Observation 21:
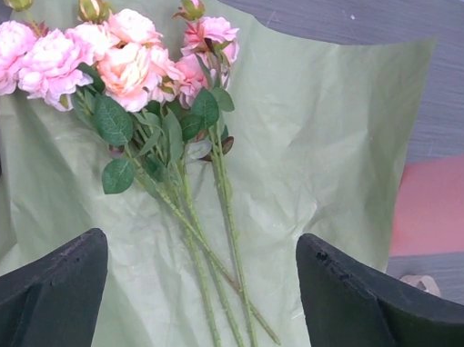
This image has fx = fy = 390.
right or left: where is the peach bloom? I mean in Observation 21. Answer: left
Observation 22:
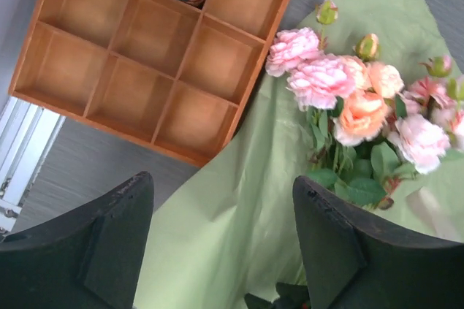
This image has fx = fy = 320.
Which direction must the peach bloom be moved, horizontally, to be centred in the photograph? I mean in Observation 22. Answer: left
